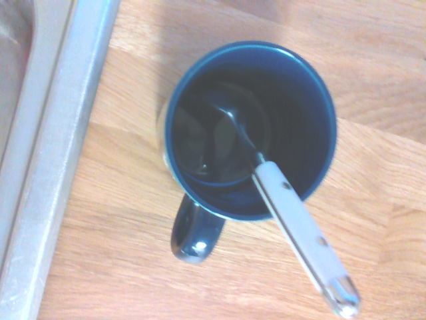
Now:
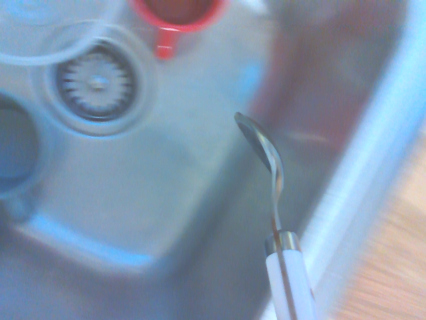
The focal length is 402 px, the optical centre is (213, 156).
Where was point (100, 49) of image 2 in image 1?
out of view
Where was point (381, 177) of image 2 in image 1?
[31, 186]
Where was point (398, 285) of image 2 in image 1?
[107, 288]
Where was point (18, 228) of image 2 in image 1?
out of view
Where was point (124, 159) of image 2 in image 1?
out of view
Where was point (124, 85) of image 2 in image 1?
out of view
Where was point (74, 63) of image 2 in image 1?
out of view
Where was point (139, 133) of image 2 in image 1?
out of view
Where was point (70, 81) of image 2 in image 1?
out of view
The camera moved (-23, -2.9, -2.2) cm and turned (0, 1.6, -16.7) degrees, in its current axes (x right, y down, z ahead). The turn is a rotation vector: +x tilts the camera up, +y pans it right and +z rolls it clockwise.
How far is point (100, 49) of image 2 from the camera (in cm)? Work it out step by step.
Same point in image 1: out of view, so can't triangulate
Estimated depth: about 42.4 cm
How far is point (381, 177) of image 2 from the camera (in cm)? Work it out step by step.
Same point in image 1: (31, 186)
Lens distortion: small
Without the rotation = (31, 186) rotated by (0, -1.6, 16.7) degrees = (16, 130)
Parallax in x = 16 - 381 = -365 px
Pixels from centre = 16 - 213 = -197 px
Depth = (focal length * move right - pixels from centre * move ahead) / parallax = (402 * (-23) - (-197) * (-2.2)) / (-365) = (-9246 - 433.4) / (-365) = -9679.4 / (-365) = 26.5 cm
